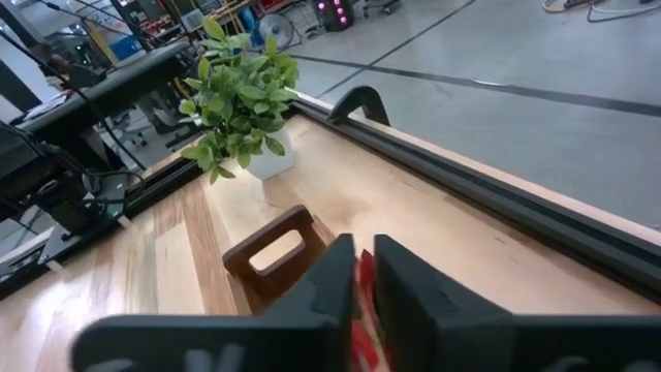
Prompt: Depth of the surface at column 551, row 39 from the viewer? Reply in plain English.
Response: The surface at column 551, row 39 lies at roughly 2169 millimeters from the camera.

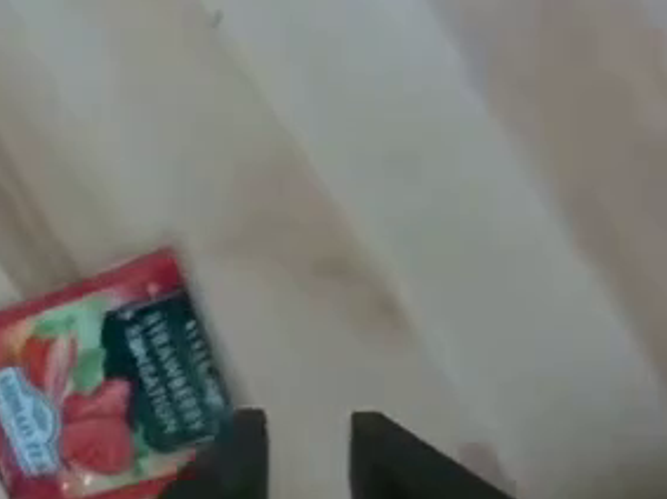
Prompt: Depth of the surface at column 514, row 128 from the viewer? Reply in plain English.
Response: The surface at column 514, row 128 lies at roughly 190 millimeters from the camera.

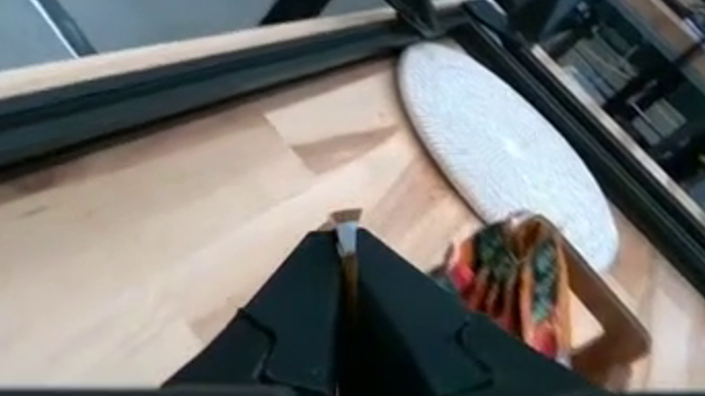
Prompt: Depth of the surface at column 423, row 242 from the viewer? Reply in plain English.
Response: The surface at column 423, row 242 lies at roughly 349 millimeters from the camera.

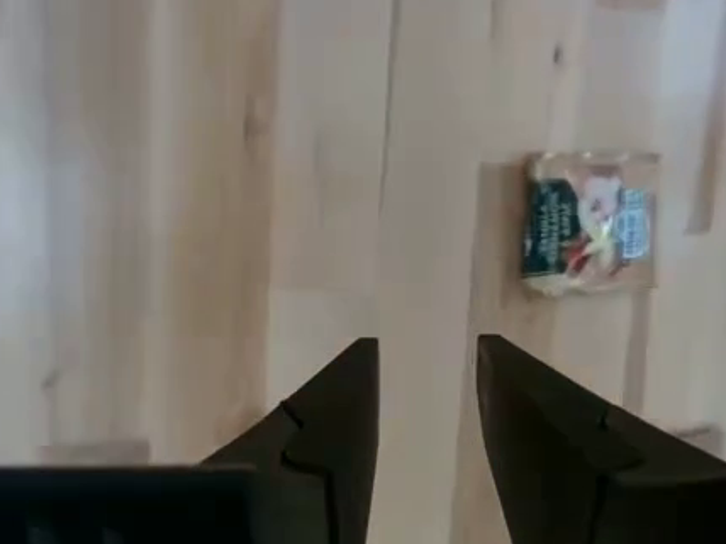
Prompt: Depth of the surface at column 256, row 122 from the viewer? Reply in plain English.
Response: The surface at column 256, row 122 lies at roughly 208 millimeters from the camera.

